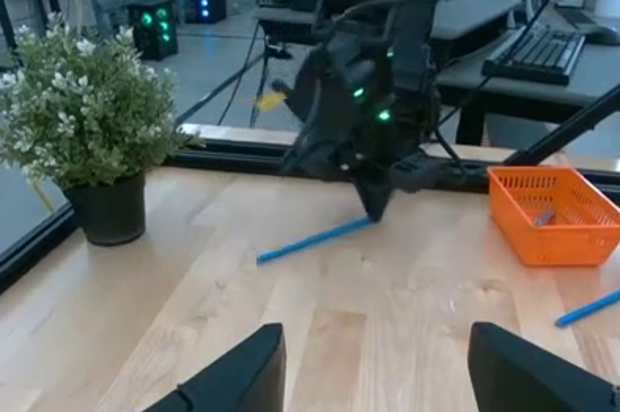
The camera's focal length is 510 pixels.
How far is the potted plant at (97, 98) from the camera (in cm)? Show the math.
Real size ≈ 15.6 cm
Opposite edges: (54, 182), (131, 34)
Size in the image = √((131 − 54)² + (182 − 34)²) = 167 px
Depth = focal length × real size ÷ size in the image = 510 × 15.6 ÷ 167 = 47.6 cm
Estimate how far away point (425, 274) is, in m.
0.530
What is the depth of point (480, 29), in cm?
108.4
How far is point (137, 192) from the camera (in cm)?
54.0
